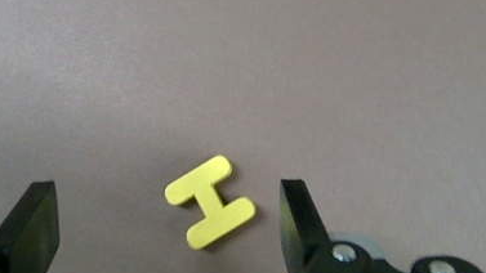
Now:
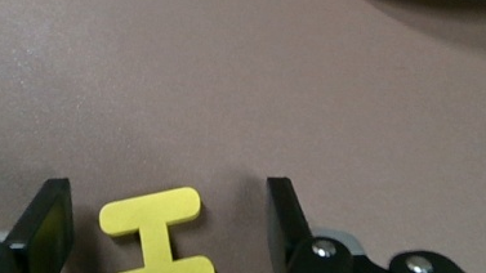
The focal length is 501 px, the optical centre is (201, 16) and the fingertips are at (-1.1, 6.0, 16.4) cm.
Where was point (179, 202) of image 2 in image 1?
[215, 168]
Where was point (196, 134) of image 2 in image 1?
[212, 118]
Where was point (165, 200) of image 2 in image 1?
[205, 169]
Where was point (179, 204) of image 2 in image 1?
[215, 169]
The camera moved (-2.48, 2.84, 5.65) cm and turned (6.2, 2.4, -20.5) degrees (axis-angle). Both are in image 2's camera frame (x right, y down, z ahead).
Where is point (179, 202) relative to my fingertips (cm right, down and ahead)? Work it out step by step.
Match in image 1: (215, 168)
Lens distortion: small
Corrected for the turn = (215, 168) rotated by (-6.2, -2.4, 20.5) degrees = (128, 220)
Disparity in x = 128 - 179 = -51 px
Pixels from centre = 128 - 201 = -73 px
Depth = (focal length * move right - pixels from centre * move ahead) / disparity = (501 * (-2.48) - (-73) * 5.65) / (-51) = (-1242.48 - (-412.45)) / (-51) = -830.03 / (-51) = 16.3 cm
Right of the camera = (x - centre x) * depth / focal length = (179 - 201) * 16.3 / 501 = -0.7 cm
Down from the camera = (y - centre y) * depth / focal length = (202 - 16) * 16.3 / 501 = 6.1 cm
From the fingertips = (right, down, depth) - fingertips = (-0.7, 6.1, 16.3) - (-1.1, 6.0, 16.4) = (0.4, 0.1, -0.1) cm
Between the fingers? yes
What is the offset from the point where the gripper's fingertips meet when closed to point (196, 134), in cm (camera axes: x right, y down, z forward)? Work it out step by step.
Match in image 1: (212, 118)
Lens distortion: small
Corrected for the turn = (212, 118) rotated by (-6.2, -2.4, 20.5) degrees = (144, 169)
Disparity in x = 144 - 196 = -52 px
Pixels from centre = 144 - 201 = -57 px
Depth = (focal length * move right - pixels from centre * move ahead) / disparity = (501 * (-2.48) - (-57) * 5.65) / (-52) = (-1242.48 - (-322.05)) / (-52) = -920.43 / (-52) = 17.7 cm
Right of the camera = (x - centre x) * depth / focal length = (196 - 201) * 17.7 / 501 = -0.2 cm
Down from the camera = (y - centre y) * depth / focal length = (134 - 16) * 17.7 / 501 = 4.2 cm
From the fingertips = (right, down, depth) - fingertips = (-0.2, 4.2, 17.7) - (-1.1, 6.0, 16.4) = (0.9, -1.8, 1.3) cm
Between the fingers? no
